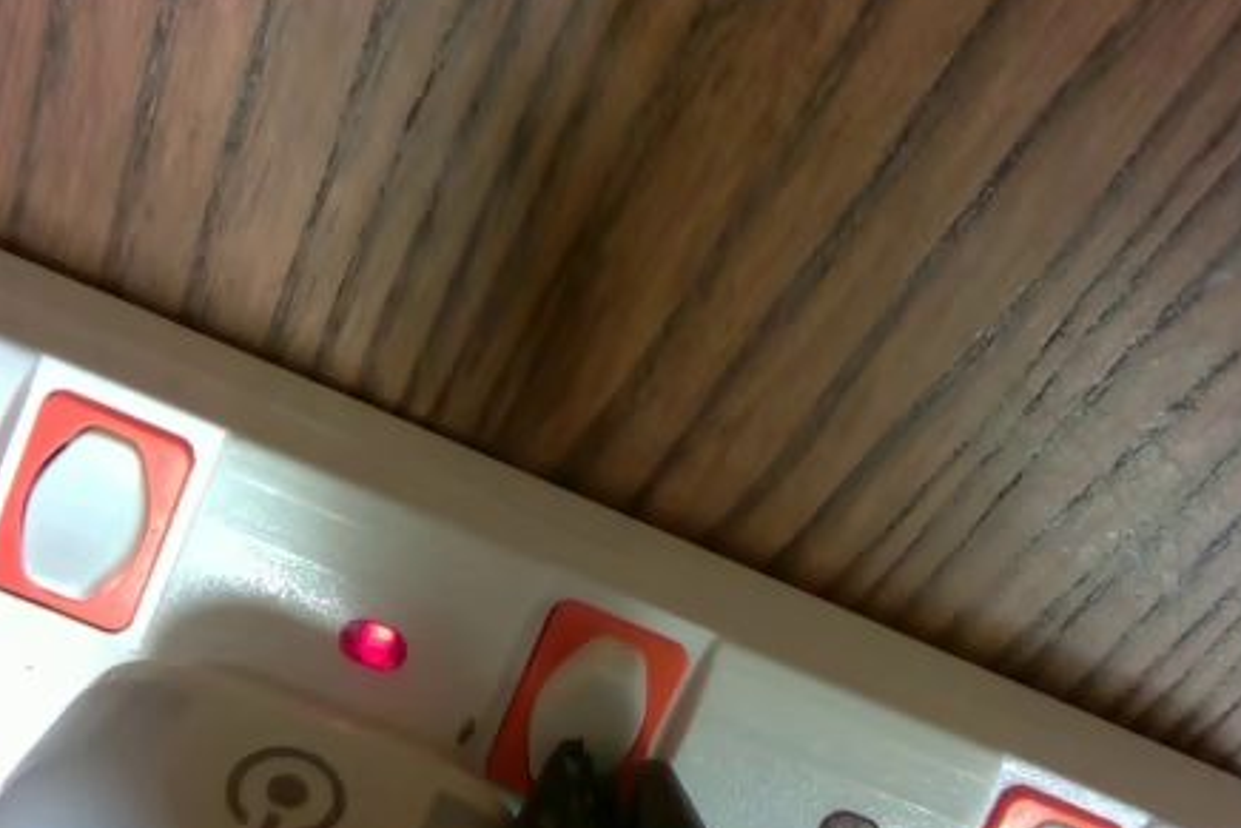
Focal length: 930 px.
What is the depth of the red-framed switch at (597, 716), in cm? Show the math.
Real size ≈ 1.6 cm
Endpoints: (518, 683), (654, 740)
Size in pixels = sqrt((654 - 518)^2 + (740 - 683)^2) = 147 px
Depth = focal length * real size / size in pixels = 930 * 1.6 / 147 = 10.1 cm
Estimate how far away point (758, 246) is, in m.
0.10
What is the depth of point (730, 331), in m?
0.10
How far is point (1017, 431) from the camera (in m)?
0.10
